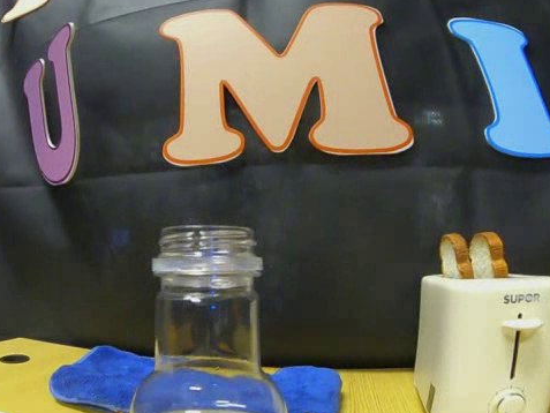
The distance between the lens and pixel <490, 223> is 0.526 meters.
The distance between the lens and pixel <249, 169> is 0.601 meters.
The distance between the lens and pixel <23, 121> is 0.670 meters.
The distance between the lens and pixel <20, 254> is 0.603 meters.
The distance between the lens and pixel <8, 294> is 0.579 meters.
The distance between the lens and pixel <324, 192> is 0.578 meters.
